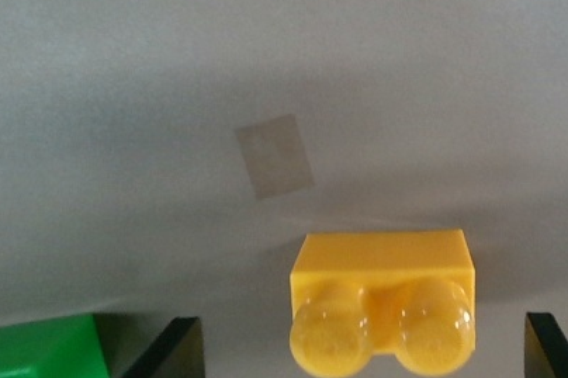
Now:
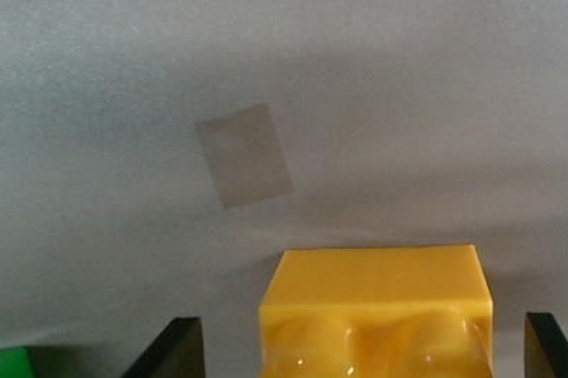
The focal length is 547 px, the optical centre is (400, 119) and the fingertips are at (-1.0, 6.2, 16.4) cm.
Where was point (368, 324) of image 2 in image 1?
[376, 287]
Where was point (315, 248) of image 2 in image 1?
[332, 231]
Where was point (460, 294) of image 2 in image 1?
[449, 265]
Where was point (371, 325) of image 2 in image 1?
[379, 287]
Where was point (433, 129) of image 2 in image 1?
[429, 135]
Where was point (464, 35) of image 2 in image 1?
[453, 58]
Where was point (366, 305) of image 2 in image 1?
[374, 273]
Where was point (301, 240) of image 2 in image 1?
[321, 225]
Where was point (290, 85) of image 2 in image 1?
[312, 98]
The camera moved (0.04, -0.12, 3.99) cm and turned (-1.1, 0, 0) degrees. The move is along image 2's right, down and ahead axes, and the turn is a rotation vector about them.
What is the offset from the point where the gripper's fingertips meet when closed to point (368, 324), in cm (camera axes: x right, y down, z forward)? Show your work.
In image 1: (376, 287)
Lens distortion: small
Corrected for the turn = (376, 287) rotated by (1.1, 0, 0) degrees = (376, 276)
Parallax in y = 276 − 324 = -48 px
Pixels from centre = 276 − 119 = 157 px
Depth = (focal length × move down − pixels from centre × move ahead) / parallax = (547 × (-0.12) − 157 × 3.99) / (-48) = (-65.64 − 626.43) / (-48) = -692.07 / (-48) = 14.4 cm
Right of the camera = (x − centre x) × depth / focal length = (368 − 400) × 14.4 / 547 = -0.8 cm
Down from the camera = (y − centre y) × depth / focal length = (324 − 119) × 14.4 / 547 = 5.4 cm
Offset = (right, down, depth) − fingertips = (-0.8, 5.4, 14.4) − (-1.0, 6.2, 16.4) = (0.2, -0.8, -2.0) cm
Would closing now pinch that exact spot? yes
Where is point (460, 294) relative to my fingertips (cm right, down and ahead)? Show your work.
In image 1: (449, 265)
Lens distortion: small
Corrected for the turn = (449, 265) rotated by (1.1, 0, 0) degrees = (449, 254)
Parallax in y = 254 − 294 = -40 px
Pixels from centre = 254 − 119 = 135 px
Depth = (focal length × move down − pixels from centre × move ahead) / parallax = (547 × (-0.12) − 135 × 3.99) / (-40) = (-65.64 − 538.65) / (-40) = -604.29 / (-40) = 15.1 cm
Right of the camera = (x − centre x) × depth / focal length = (460 − 400) × 15.1 / 547 = 1.7 cm
Down from the camera = (y − centre y) × depth / focal length = (294 − 119) × 15.1 / 547 = 4.8 cm
Offset = (right, down, depth) − fingertips = (1.7, 4.8, 15.1) − (-1.0, 6.2, 16.4) = (2.7, -1.4, -1.3) cm
Would closing now pinch that exact spot? maybe
